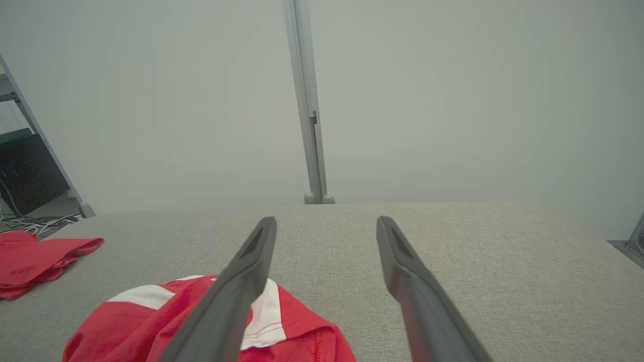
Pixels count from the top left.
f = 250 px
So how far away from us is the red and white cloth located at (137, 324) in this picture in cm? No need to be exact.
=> 21 centimetres
